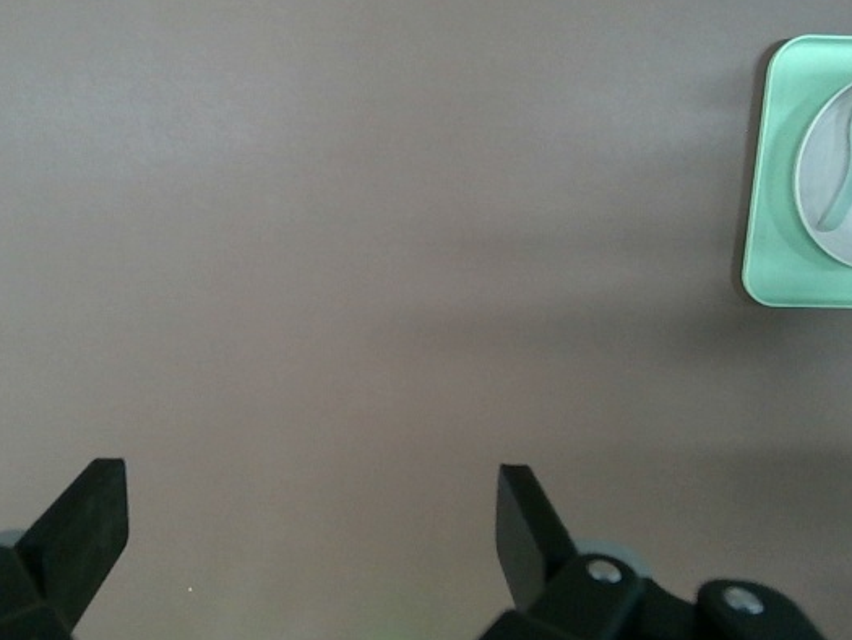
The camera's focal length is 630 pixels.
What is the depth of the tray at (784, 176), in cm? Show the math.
Real span: about 26.8 cm
Opposite edges: (803, 36), (803, 306)
Span in the image = 306 - 36 = 270 px
Depth = focal length * real span / span in the image = 630 * 26.8 / 270 = 62.5 cm
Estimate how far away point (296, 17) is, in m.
0.596
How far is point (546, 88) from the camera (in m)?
0.610
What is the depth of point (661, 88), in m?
0.613
